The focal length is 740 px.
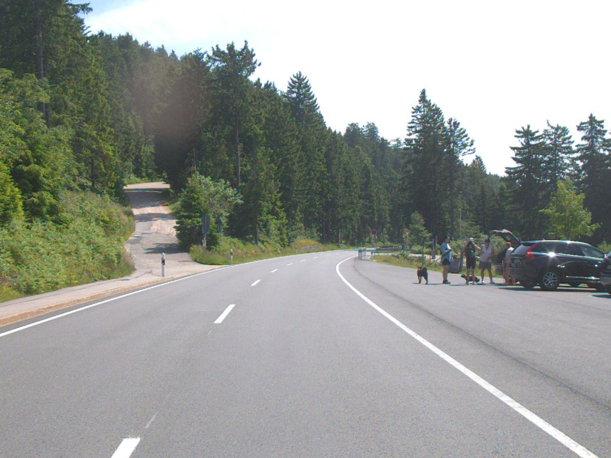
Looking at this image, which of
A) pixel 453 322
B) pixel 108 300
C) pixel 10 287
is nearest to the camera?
pixel 453 322

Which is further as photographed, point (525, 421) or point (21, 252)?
point (21, 252)

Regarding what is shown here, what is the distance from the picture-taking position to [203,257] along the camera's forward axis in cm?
5282

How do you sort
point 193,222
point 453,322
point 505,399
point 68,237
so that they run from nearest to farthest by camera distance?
point 505,399
point 453,322
point 68,237
point 193,222

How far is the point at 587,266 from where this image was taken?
2557 cm

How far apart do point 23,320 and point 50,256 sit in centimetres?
1175

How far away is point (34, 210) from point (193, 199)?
28384mm

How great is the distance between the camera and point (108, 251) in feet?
112

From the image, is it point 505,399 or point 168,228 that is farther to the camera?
point 168,228

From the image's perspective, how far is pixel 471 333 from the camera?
12202mm

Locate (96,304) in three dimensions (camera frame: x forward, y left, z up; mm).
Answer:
(18077, 5157, -1776)

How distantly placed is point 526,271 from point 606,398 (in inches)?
738

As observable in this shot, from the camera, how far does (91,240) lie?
3379cm

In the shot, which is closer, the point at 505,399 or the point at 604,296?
the point at 505,399

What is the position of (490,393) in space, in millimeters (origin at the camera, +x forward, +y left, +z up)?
(7509, -1860, -1586)

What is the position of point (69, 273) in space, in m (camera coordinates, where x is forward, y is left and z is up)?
(27.06, 8.76, -1.57)

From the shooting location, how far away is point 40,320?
14.4 meters

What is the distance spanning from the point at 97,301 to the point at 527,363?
41.7 feet

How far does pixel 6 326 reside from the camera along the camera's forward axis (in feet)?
43.3

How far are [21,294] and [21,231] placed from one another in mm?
5974

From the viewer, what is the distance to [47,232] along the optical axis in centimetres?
3010

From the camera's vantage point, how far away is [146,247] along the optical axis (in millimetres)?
59004

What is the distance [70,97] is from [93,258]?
37.6m
